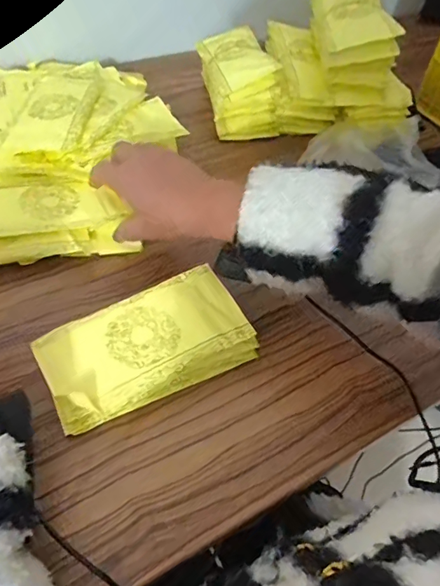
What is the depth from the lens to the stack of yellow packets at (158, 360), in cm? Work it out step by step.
Edge pixels: (49, 390), (239, 307)
Actual size across the view ≈ 18.2 cm
Apparent size = √((239 − 49)² + (390 − 307)²) = 207 px
Focal length ≈ 450 px
Distance = focal length × actual size ÷ apparent size = 450 × 18.2 ÷ 207 = 39.6 cm
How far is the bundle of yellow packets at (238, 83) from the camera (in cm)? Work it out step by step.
Edge pixels: (238, 27), (238, 141)
Actual size across the view ≈ 16.6 cm
Apparent size = 141 − 27 = 114 px
Distance = focal length × actual size ÷ apparent size = 450 × 16.6 ÷ 114 = 65.5 cm
